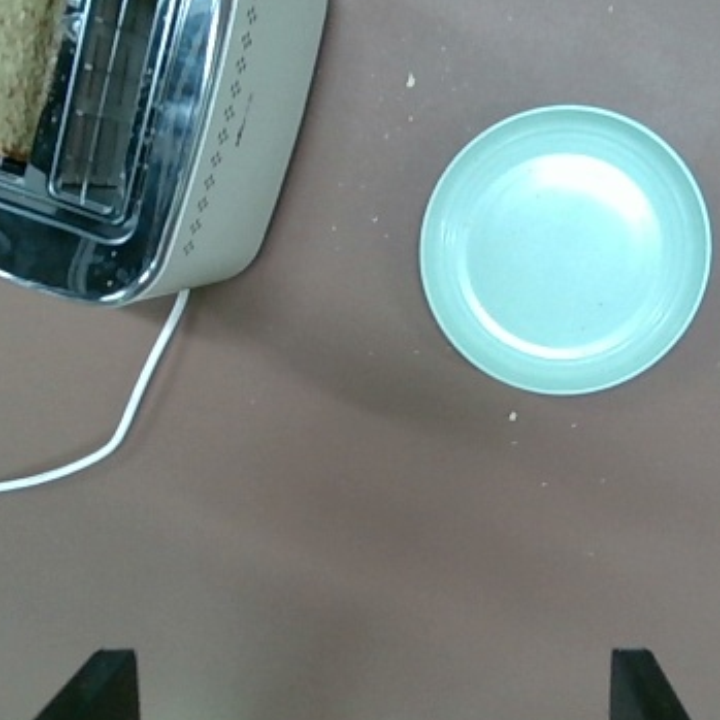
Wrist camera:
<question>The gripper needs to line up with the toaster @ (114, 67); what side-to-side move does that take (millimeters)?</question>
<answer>Left: 161 millimeters.</answer>
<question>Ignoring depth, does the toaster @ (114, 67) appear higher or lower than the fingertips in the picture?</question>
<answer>Higher.</answer>
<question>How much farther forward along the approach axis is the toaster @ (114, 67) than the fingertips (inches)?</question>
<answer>About 11.3 inches.</answer>
